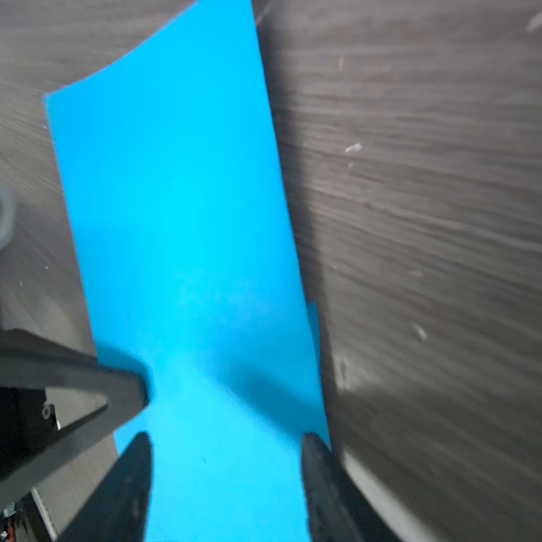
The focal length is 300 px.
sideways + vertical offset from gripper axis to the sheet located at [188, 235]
Go 1.5 cm to the left and 4.5 cm up.
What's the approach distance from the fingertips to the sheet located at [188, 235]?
Roughly 5.4 cm.
